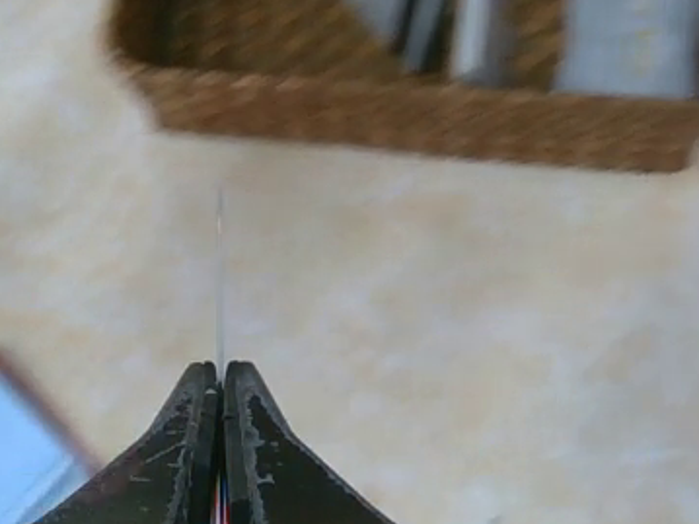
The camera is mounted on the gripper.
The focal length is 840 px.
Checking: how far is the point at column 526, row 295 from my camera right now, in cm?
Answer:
39.9 centimeters from the camera.
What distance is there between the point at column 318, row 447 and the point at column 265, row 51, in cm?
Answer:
Around 20.0 centimeters, point to point.
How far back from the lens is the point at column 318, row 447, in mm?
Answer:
I'd say 391 millimeters.
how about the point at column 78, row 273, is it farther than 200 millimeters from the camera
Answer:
Yes.
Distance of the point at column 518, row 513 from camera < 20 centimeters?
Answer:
No.
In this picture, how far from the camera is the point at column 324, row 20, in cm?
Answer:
Somewhere near 43.2 centimeters.
